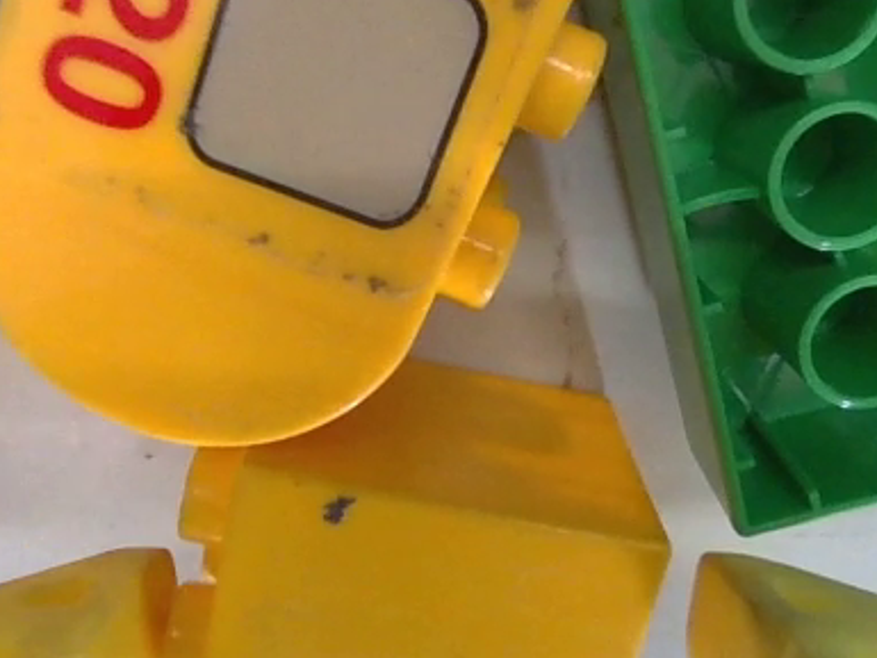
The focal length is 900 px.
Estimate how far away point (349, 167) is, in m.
0.067
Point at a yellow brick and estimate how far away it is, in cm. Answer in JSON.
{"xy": [431, 620], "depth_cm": 8.0}
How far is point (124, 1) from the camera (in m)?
0.064
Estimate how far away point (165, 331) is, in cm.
7.1
